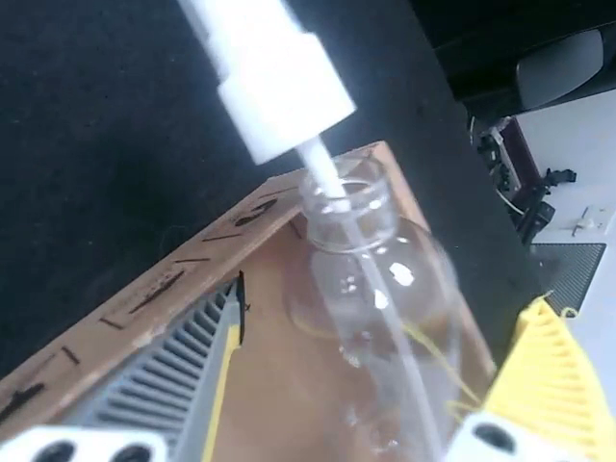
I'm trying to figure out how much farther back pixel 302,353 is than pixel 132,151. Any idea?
Estimated 3.1 centimetres.

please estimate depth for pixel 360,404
17.2 centimetres, roughly.

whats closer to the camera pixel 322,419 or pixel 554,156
Pixel 322,419, I think.

